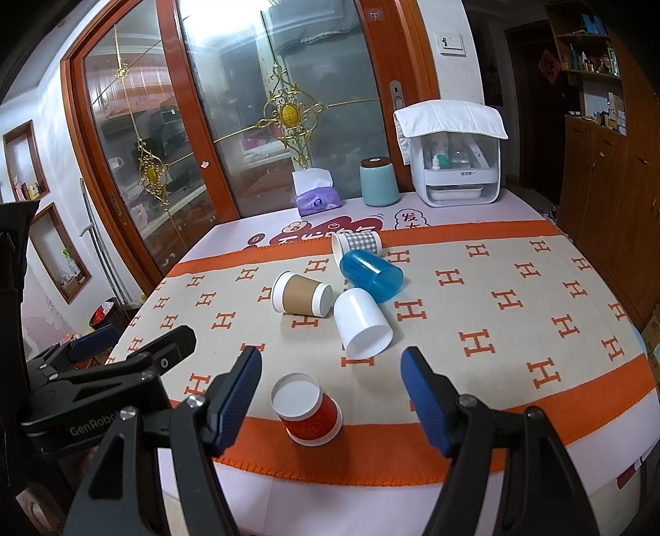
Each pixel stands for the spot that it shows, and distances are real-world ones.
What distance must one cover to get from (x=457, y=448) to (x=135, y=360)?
0.140 metres

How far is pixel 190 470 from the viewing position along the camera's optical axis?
48 millimetres

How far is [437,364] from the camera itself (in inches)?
11.83

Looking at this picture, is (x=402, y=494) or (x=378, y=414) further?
(x=378, y=414)

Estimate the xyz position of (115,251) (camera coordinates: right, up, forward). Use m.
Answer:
(-1.259, 0.190, 1.065)

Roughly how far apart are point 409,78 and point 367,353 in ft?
2.545

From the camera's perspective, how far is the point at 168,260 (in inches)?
52.98

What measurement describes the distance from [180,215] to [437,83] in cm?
126.1

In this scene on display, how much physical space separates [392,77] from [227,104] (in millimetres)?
552

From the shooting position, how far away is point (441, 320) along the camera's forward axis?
352mm

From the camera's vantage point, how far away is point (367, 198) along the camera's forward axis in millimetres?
719

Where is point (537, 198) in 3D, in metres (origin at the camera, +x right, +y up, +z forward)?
(2.461, 1.018, 2.131)

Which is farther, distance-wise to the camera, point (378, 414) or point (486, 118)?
point (486, 118)

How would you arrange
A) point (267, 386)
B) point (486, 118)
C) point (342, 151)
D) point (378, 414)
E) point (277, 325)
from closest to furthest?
point (378, 414) → point (267, 386) → point (277, 325) → point (486, 118) → point (342, 151)

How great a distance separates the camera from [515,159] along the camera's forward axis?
2316mm

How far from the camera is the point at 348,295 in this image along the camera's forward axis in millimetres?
363

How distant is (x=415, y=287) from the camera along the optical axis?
0.422 m
